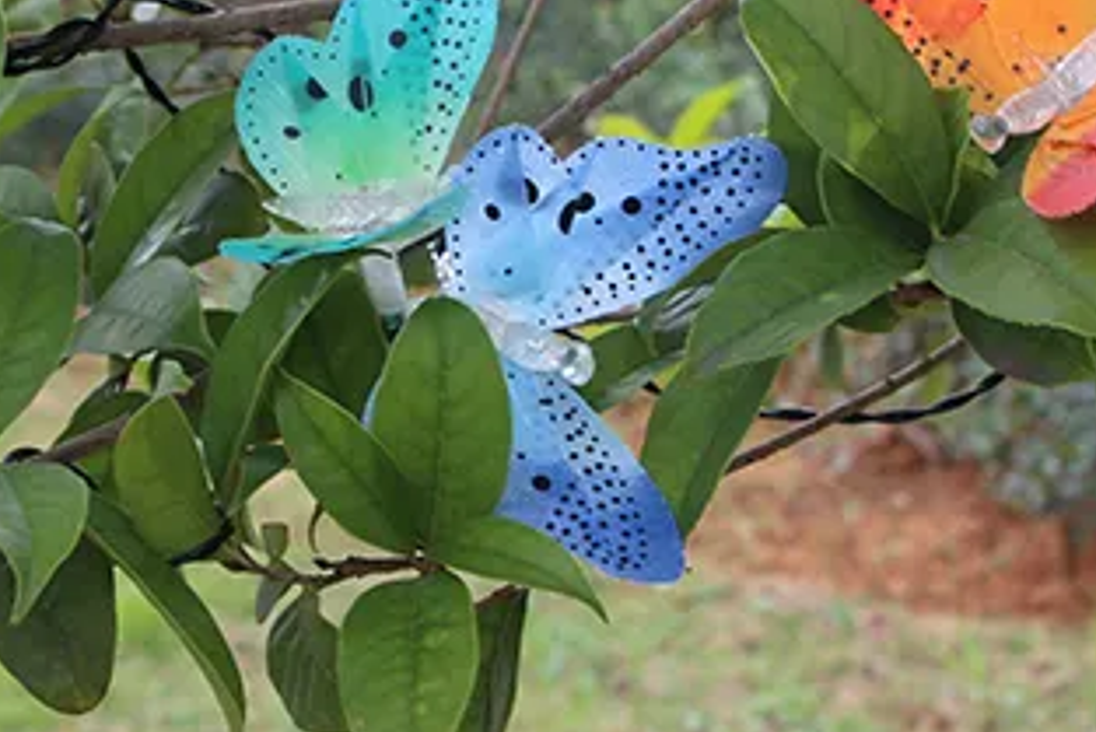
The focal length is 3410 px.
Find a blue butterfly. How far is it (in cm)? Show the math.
Location: (576, 278)
Opposite edges: (572, 551), (604, 138)
Size in pixels = √((604 − 572)² + (551 − 138)²) = 414 px
Physical size ≈ 9.9 cm
Depth = focal length × physical size / size in pixels = 3410 × 9.9 / 414 = 81.5 cm
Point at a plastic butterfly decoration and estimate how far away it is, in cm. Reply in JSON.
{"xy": [1013, 22], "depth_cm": 81.2}
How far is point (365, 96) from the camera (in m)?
0.829
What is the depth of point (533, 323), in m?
0.824
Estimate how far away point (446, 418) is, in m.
0.780
